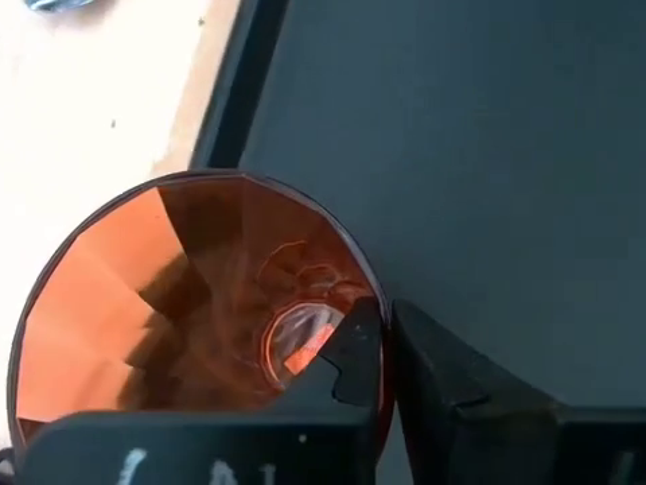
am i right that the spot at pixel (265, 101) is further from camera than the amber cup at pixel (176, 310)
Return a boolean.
True
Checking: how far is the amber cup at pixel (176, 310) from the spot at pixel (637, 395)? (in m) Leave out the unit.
0.254
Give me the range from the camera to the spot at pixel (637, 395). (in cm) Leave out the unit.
23.5
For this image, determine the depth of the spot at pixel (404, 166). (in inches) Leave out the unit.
10.1
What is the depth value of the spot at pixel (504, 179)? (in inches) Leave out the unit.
9.8
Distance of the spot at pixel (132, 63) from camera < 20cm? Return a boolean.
False
